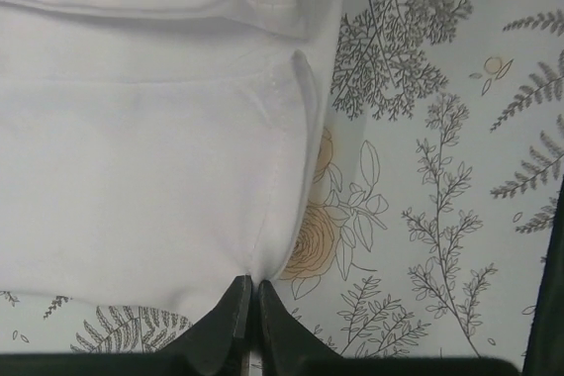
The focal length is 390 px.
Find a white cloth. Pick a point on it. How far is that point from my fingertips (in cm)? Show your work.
Where the fingertips would meet: at (252, 287), depth ≈ 14.9 cm
White cloth: at (98, 130), depth ≈ 18.2 cm
Ahead = object depth - fingertip depth = 18.2 - 14.9 = 3.3 cm
Right of the fingertips ≈ -7.3 cm
Down from the fingertips ≈ -7.0 cm
Distance = √(ahead² + right² + down²) = √(3.3² + (-7.3)² + (-7.0)²) = 10.6 cm
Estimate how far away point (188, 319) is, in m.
0.187
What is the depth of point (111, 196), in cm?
18.4
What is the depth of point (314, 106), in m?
0.174
